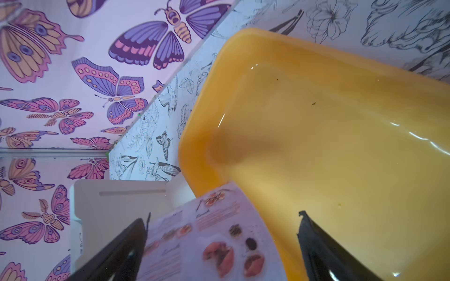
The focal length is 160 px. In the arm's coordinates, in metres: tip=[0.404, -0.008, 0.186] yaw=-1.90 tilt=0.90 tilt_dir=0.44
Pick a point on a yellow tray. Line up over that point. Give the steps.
Yellow tray: pixel (328, 141)
Where the gripper would land: (301, 189)
Error right in the picture ≈ 0.037 m
Error up in the picture ≈ 0.062 m
Picture right, in the arm's axes = (cos(yaw), sin(yaw)) = (cos(-1.90), sin(-1.90)) = (-0.323, -0.946)
Picture up, in the arm's axes = (-sin(yaw), cos(yaw)) = (0.946, -0.323)
Move = error right · picture right + error up · picture up = 0.037 · (-0.323, -0.946) + 0.062 · (0.946, -0.323) = (0.047, -0.055) m
Goal = tip + move = (0.404, -0.008) + (0.047, -0.055) = (0.451, -0.063) m
Distance to move = √(0.047² + (-0.055)²) = 0.072 m
Already lined up (within 0.02 m)? 0.072 ≥ 0.02, so no
